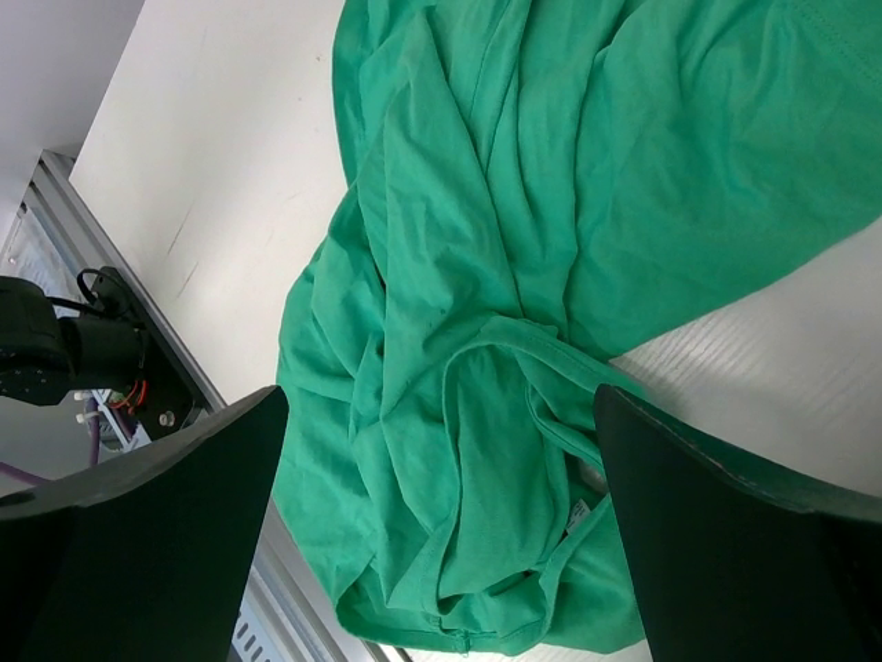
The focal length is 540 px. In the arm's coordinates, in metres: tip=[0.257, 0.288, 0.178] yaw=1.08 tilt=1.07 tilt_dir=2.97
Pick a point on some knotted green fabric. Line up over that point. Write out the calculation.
Knotted green fabric: at (580, 173)
Spot straight below the gripper: (579, 396)
Offset right in the picture ≈ 0.005 m
Offset up in the picture ≈ 0.114 m
Picture right, in the arm's axes = (cos(yaw), sin(yaw)) = (cos(1.08), sin(1.08)) = (0.471, 0.882)
Picture up, in the arm's axes = (-sin(yaw), cos(yaw)) = (-0.882, 0.471)
Move = offset right · picture right + offset up · picture up = 0.005 · (0.471, 0.882) + 0.114 · (-0.882, 0.471) = (-0.098, 0.058) m
Goal = tip + move = (0.257, 0.288) + (-0.098, 0.058) = (0.159, 0.346) m
Distance to move = √((-0.098)² + 0.058²) = 0.114 m
Lined up to begin with (within 0.02 m)? 0.114 ≥ 0.02, so no
